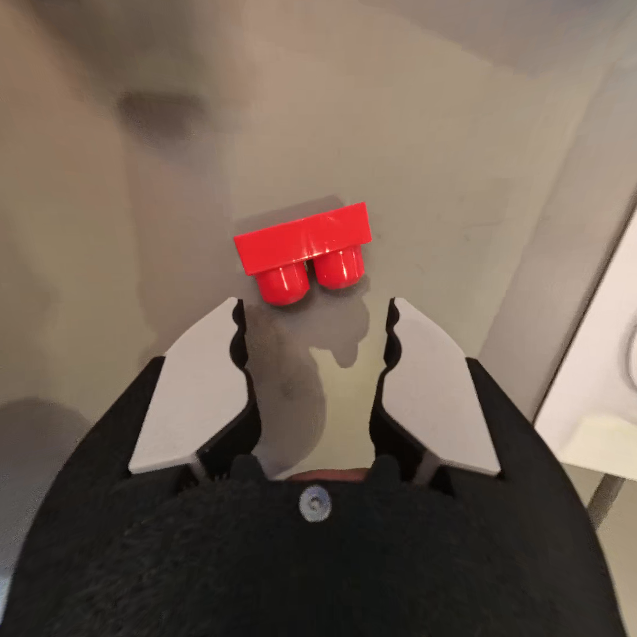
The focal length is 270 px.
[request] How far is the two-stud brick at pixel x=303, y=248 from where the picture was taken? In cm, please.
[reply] Its depth is about 12.6 cm.
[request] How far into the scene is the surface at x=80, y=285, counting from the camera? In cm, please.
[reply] It's 14.3 cm away.
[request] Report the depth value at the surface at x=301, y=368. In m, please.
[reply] The surface at x=301, y=368 sits about 0.171 m away.
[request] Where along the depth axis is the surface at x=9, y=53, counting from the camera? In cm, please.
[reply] About 12.1 cm.
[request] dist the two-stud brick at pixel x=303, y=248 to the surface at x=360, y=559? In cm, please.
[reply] Estimated: 11.1 cm.
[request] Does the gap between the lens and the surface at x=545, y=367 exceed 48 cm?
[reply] nope
